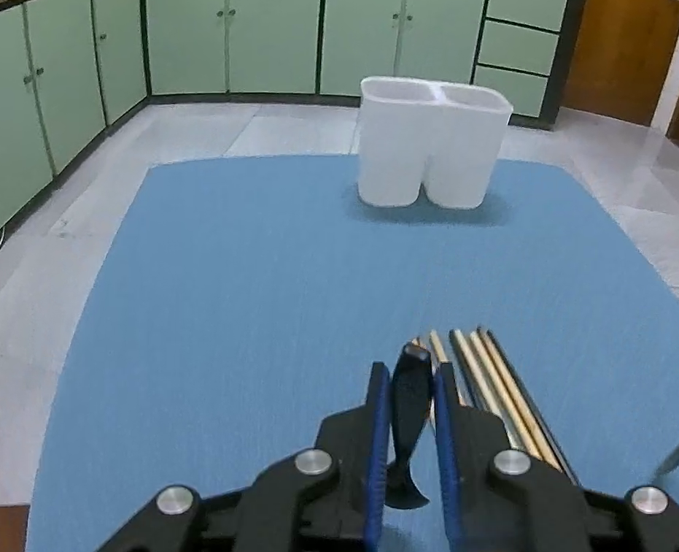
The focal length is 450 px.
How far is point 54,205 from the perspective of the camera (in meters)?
1.418

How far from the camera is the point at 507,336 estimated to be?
1.112ft

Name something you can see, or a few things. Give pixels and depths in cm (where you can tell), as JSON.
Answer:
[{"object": "dark spoon", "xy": [409, 426]}, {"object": "blue mat", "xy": [263, 301], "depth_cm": 36.6}, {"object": "white two-compartment holder", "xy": [431, 148], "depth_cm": 43.6}]

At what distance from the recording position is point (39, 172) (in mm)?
1385

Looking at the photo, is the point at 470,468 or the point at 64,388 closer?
the point at 470,468

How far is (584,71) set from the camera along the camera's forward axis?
226.2 centimetres

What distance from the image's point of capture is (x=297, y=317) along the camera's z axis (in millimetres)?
353

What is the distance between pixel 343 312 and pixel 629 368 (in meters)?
0.244

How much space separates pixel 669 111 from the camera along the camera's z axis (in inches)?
87.24

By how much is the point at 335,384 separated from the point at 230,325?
3.88 inches

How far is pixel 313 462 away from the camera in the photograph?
7.8cm

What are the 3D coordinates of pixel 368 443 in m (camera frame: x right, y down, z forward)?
(0.005, 0.033, 0.086)

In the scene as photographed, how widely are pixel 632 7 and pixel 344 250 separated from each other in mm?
2786

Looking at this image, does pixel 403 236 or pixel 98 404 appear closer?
pixel 98 404

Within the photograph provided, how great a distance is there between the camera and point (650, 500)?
0.055m

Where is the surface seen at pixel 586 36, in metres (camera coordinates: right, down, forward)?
(1.430, -1.455, 2.117)

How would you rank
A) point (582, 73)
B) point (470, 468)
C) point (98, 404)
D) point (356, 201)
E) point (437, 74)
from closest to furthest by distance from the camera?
point (470, 468) → point (98, 404) → point (356, 201) → point (437, 74) → point (582, 73)

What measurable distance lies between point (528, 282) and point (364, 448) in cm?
35.2
